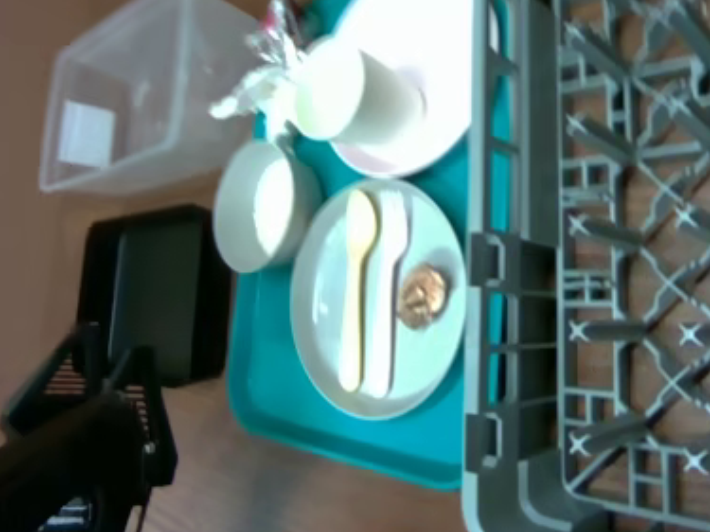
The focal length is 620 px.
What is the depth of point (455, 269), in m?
0.451
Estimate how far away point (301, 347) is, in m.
0.526
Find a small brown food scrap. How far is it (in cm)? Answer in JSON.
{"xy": [423, 288], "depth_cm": 45.4}
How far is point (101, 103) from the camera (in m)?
0.820
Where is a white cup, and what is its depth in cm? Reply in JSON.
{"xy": [360, 106], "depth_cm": 43.2}
